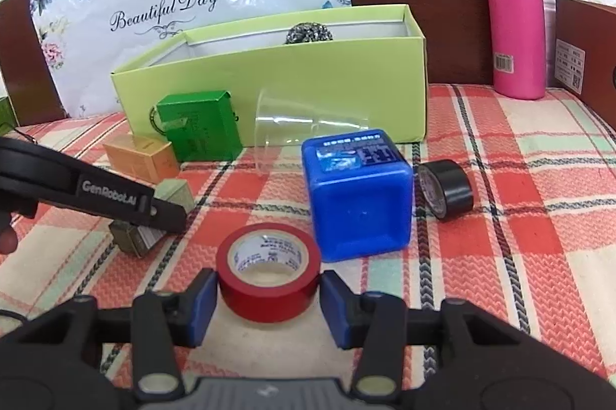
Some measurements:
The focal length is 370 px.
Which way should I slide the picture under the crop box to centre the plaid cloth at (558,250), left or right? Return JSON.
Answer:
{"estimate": "left"}
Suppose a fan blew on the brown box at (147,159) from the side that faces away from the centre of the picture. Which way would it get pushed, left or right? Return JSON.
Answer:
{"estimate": "right"}
